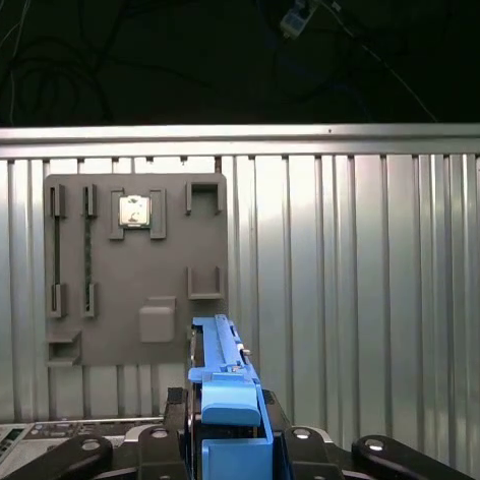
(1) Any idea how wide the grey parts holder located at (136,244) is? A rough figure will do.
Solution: 0.20 metres
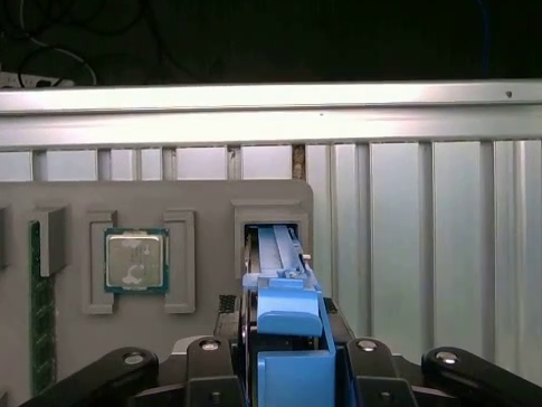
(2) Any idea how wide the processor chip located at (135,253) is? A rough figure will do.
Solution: 0.04 metres
